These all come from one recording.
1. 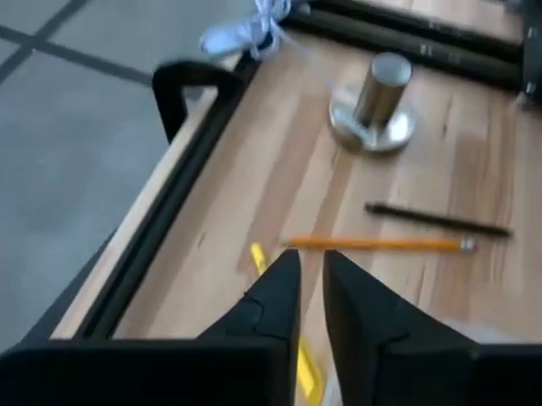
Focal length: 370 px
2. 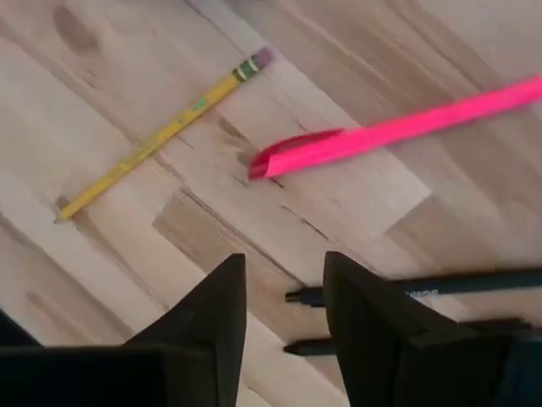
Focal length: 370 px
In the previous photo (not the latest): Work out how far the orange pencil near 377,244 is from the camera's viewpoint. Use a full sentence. From where the picture was taken, the orange pencil near 377,244 is about 13.4in away.
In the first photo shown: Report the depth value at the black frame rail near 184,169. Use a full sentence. The distance between the camera and the black frame rail near 184,169 comes out to 14.4in.
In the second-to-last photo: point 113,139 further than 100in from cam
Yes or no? No.
